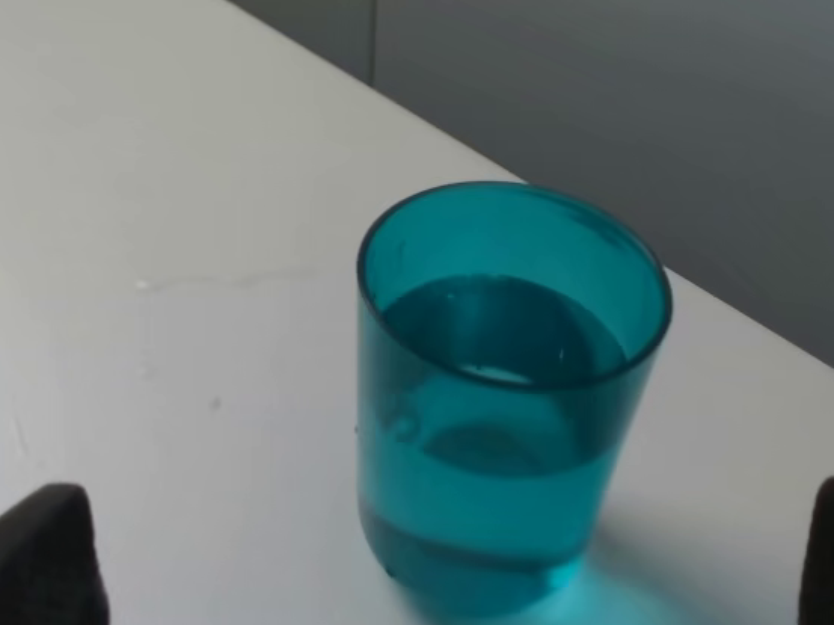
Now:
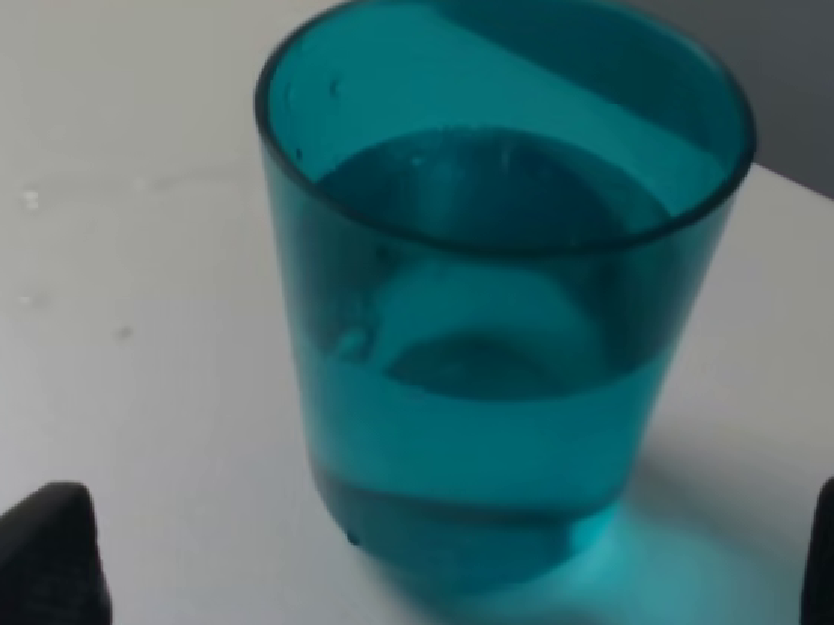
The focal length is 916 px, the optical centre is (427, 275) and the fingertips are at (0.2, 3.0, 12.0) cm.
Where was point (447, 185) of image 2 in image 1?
[473, 314]
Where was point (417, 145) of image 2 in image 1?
[452, 285]
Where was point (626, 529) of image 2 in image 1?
[589, 579]
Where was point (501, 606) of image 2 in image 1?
out of view
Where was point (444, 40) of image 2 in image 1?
[479, 217]
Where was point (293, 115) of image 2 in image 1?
[375, 270]
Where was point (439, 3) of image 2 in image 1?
[477, 195]
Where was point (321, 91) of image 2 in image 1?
[393, 250]
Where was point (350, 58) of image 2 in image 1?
[415, 229]
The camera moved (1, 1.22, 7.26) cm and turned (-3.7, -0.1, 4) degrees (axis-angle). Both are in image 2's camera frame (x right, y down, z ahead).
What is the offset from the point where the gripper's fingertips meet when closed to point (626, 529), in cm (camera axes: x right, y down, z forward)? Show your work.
In image 1: (589, 579)
Lens distortion: small
Without the rotation = (589, 579) rotated by (3.7, 0.1, -4) degrees = (606, 503)
Disparity in y = 503 - 529 = -26 px
Pixels from centre = 503 - 275 = 228 px
Depth = (focal length * move down - pixels from centre * move ahead) / disparity = (916 * 1.22 - 228 * 7.26) / (-26) = (1117.52 - 1655.28) / (-26) = -537.76 / (-26) = 20.7 cm
Right of the camera = (x - centre x) * depth / focal length = (626 - 427) * 20.7 / 916 = 4.5 cm
Down from the camera = (y - centre y) * depth / focal length = (529 - 275) * 20.7 / 916 = 5.7 cm
Offset = (right, down, depth) - fingertips = (4.5, 5.7, 20.7) - (0.2, 3.0, 12.0) = (4.3, 2.7, 8.7) cm
Would closing now pinch that exact spot? no
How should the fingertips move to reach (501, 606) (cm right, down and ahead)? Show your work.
In image 1: out of view, so can't triangulate
Estimated depth: about 18.8 cm
Right of the camera = (x - centre x) * depth / focal length = (501 - 427) * 18.8 / 916 = 1.5 cm
Down from the camera = (y - centre y) * depth / focal length = (606 - 275) * 18.8 / 916 = 6.8 cm
Offset = (right, down, depth) - fingertips = (1.5, 6.8, 18.8) - (0.2, 3.0, 12.0) = (1.3, 3.8, 6.8) cm
Would closing now pinch that exact spot? no
